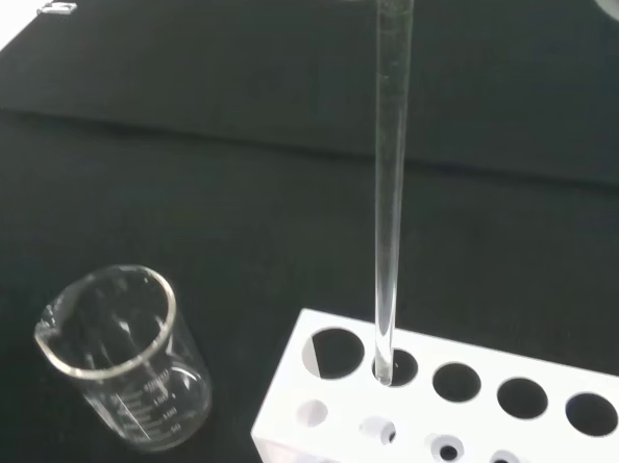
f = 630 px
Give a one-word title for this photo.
Glassware

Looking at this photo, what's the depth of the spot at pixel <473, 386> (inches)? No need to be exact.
12

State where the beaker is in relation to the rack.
The beaker is to the left of the rack.

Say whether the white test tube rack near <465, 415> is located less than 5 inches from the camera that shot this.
No.

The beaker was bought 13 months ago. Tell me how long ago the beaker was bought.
13 months ago

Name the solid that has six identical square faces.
A cube

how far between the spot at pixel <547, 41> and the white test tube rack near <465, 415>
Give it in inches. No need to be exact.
18

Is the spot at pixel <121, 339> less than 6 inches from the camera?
No.

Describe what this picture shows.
A clear glass beaker and a white rack with round holes sit on a black surface, with a slender clear glass tube or rod held upright over the rack.

